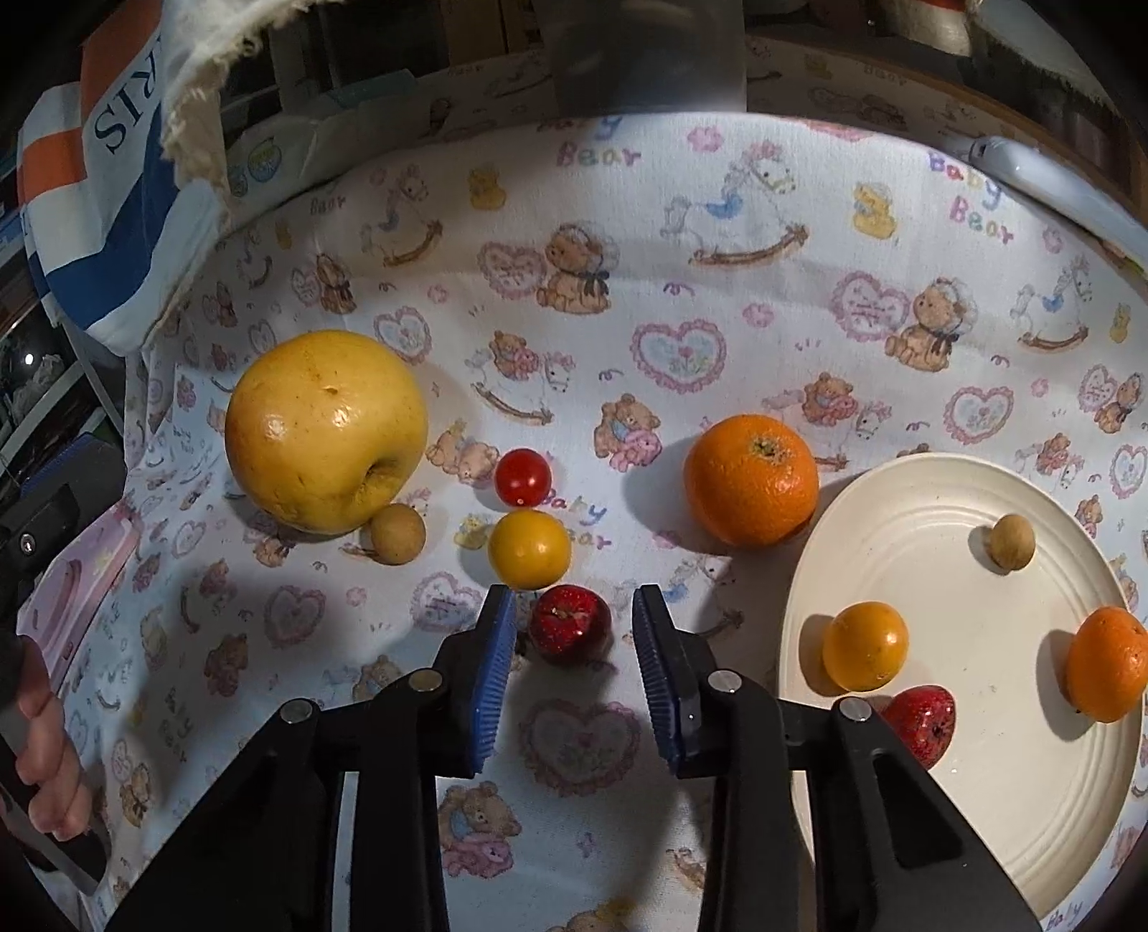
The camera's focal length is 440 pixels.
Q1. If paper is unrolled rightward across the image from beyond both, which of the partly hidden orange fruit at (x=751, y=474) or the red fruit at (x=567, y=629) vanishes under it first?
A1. The red fruit.

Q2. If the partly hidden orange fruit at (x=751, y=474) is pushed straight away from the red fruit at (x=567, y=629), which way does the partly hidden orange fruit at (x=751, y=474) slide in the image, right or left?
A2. Right.

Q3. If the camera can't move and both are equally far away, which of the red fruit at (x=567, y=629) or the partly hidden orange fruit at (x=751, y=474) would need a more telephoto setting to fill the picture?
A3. The red fruit.

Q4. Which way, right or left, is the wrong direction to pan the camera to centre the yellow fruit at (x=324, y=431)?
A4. Right.

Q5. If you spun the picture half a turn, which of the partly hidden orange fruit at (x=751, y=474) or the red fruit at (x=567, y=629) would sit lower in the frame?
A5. The partly hidden orange fruit.

